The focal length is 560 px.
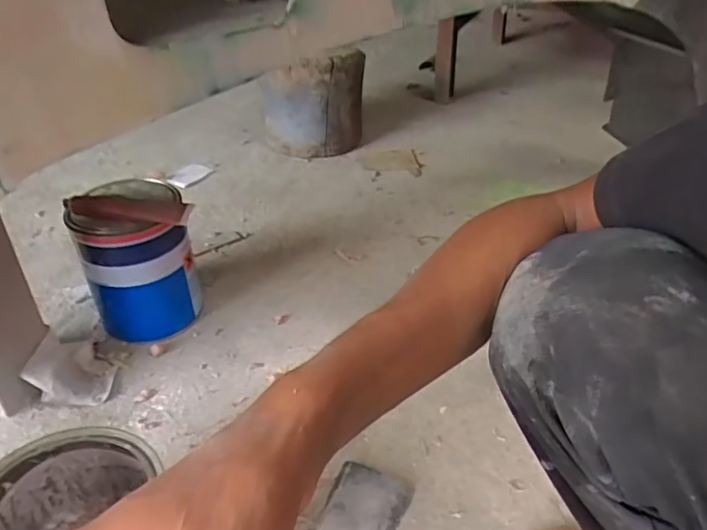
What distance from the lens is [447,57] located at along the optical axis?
170.4 centimetres

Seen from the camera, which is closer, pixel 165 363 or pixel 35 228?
pixel 165 363

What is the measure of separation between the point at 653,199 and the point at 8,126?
0.361 metres

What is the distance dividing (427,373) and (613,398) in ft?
0.289

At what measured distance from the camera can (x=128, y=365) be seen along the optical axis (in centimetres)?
85.1

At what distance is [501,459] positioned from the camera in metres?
0.715

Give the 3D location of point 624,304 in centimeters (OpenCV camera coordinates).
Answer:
(12.0, 1.7, 24.6)

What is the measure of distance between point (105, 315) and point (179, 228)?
0.689ft

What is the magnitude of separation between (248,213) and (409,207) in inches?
14.04

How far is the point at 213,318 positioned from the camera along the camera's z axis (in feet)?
3.046

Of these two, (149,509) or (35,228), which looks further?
(35,228)

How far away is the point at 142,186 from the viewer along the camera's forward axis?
87.6 cm

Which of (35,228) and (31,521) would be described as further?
(35,228)

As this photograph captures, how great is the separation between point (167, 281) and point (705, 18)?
102.6cm

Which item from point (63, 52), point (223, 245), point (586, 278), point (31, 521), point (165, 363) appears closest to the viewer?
point (586, 278)

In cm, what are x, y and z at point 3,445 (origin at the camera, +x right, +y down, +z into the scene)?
(-46.2, 23.8, 73.6)

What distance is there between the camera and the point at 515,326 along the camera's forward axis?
28.2cm

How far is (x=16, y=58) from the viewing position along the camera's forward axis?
1.062 ft

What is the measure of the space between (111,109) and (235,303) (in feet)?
2.058

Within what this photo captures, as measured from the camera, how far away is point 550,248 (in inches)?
11.92

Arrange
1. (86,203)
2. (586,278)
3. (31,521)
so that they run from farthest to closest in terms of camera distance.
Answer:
(86,203)
(31,521)
(586,278)

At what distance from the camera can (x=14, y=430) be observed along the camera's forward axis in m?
0.755

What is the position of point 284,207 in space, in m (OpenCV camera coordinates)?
(-0.159, -0.133, 1.294)
